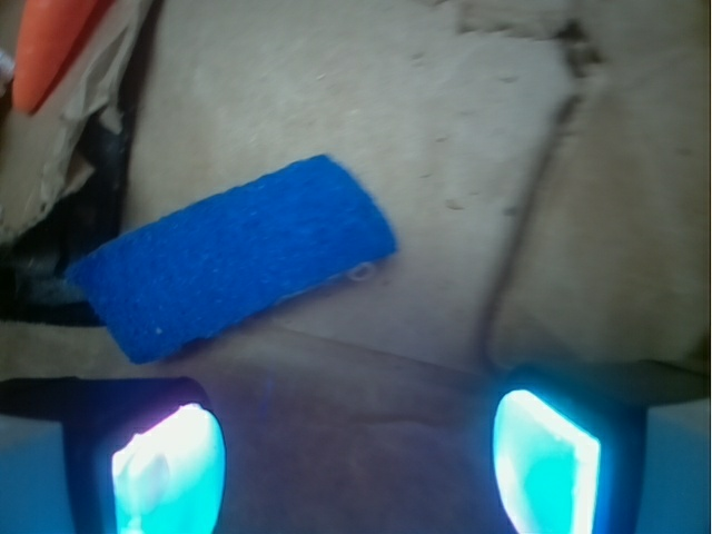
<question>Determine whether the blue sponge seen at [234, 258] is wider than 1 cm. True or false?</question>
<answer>True</answer>
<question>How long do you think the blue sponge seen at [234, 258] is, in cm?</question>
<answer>Roughly 6.6 cm.</answer>
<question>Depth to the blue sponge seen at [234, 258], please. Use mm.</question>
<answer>Roughly 76 mm from the viewpoint.</answer>
